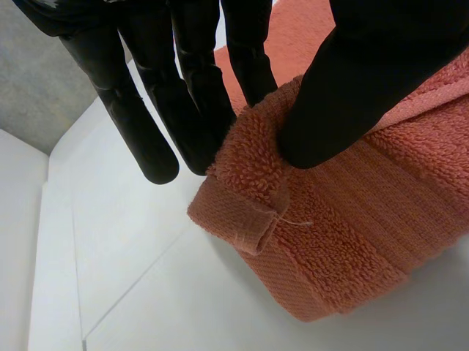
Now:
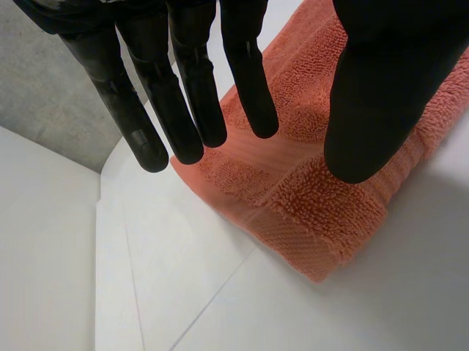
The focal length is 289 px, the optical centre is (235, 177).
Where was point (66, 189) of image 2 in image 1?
[10, 168]
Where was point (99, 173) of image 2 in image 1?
[47, 155]
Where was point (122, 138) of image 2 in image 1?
[76, 123]
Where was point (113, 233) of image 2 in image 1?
[59, 214]
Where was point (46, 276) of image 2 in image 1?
out of view
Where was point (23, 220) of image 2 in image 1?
out of view
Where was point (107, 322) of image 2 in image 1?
[45, 296]
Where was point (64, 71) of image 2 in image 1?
[18, 45]
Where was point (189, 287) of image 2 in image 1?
[128, 262]
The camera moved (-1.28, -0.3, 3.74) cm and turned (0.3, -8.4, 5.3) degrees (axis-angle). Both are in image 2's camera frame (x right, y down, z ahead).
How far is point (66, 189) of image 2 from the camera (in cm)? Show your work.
Match in image 1: (10, 168)
Lens distortion: small
With the camera's turn undone = (10, 168) rotated by (-0.3, 8.4, -5.3) degrees = (72, 187)
Shift in x = 72 - 66 = 6 px, too small to triangulate
Depth ≈ 50.3 cm
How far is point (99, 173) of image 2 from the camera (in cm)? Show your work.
Match in image 1: (47, 155)
Lens distortion: small
With the camera's turn undone = (47, 155) rotated by (-0.3, 8.4, -5.3) degrees = (101, 172)
Shift in x = 101 - 99 = 2 px, too small to triangulate
Depth ≈ 66.5 cm
